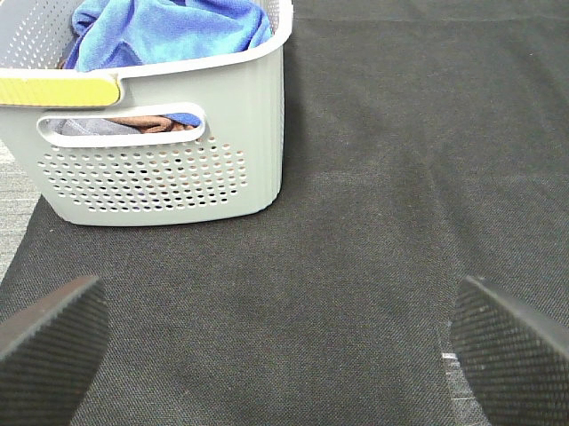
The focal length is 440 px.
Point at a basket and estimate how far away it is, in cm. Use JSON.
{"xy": [177, 168], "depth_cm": 36.8}
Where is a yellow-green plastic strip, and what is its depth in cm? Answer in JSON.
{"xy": [58, 91], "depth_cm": 29.0}
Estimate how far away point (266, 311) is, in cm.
38.2
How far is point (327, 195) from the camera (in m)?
0.46
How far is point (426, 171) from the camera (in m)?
0.48
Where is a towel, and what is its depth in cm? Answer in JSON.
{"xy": [168, 31], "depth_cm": 52.3}
